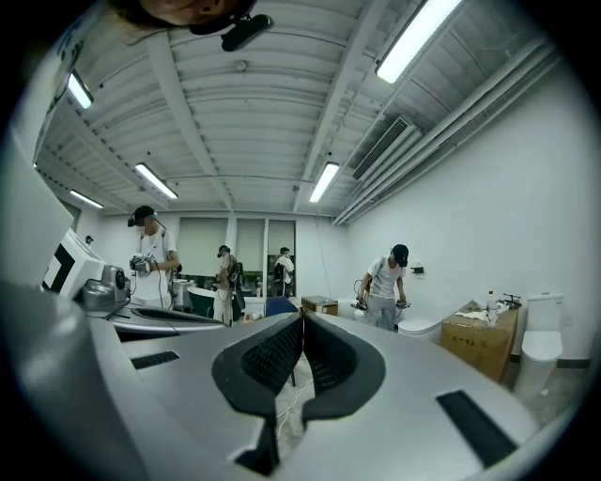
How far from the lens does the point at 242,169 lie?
2.45m

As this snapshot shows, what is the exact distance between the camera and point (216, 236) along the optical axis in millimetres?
3789

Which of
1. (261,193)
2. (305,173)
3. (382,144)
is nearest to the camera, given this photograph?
(382,144)

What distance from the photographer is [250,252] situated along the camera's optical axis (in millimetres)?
3898

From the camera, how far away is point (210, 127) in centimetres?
146.1

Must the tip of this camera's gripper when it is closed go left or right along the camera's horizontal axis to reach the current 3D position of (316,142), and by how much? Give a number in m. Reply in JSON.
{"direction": "right", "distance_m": 0.176}

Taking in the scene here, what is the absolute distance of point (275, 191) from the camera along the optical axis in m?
3.25

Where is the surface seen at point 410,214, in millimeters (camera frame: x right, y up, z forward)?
(1806, 495, 2074)

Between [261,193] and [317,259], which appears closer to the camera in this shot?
[261,193]

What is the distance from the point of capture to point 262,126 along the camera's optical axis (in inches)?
63.19

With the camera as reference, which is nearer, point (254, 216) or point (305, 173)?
point (305, 173)

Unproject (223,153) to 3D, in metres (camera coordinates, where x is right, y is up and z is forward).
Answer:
(-1.382, 1.531, 1.993)

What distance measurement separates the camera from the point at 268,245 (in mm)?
3984

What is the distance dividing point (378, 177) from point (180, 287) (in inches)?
192.73

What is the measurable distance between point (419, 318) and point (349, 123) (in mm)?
2710

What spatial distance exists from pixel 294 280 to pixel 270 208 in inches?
83.10

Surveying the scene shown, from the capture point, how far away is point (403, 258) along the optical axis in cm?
137.6

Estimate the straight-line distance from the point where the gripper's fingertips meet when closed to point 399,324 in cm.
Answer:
190.7

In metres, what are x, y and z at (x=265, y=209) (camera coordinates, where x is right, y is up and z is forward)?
(-1.089, 0.940, 3.835)

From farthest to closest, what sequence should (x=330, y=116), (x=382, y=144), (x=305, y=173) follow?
(x=305, y=173)
(x=382, y=144)
(x=330, y=116)

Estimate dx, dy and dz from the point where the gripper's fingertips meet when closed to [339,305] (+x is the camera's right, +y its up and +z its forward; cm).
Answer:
(79.9, -135.4, 293.3)

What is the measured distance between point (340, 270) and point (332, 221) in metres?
1.50

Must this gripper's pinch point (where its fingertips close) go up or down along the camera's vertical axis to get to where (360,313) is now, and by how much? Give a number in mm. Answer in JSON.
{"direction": "down", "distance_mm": 1094}

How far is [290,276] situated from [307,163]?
8.399 feet

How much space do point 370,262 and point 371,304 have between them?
1.71 meters

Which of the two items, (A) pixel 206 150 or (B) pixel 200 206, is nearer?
(A) pixel 206 150

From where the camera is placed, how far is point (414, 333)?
1122 mm
